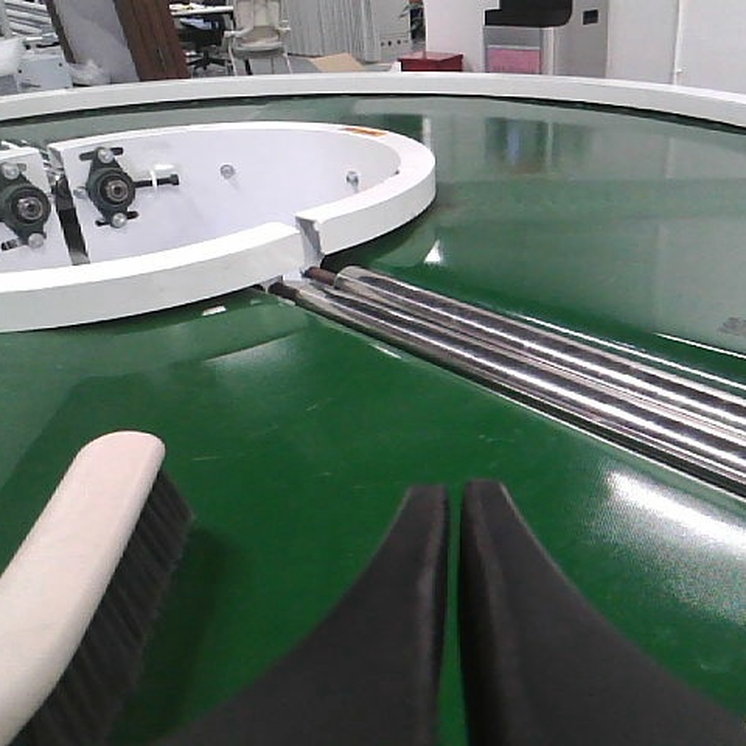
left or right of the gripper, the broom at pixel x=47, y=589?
Left.

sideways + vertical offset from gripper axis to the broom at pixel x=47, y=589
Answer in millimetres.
Left: 131 millimetres; down: 92 millimetres.

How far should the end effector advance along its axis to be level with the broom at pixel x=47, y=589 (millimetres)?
108 millimetres.

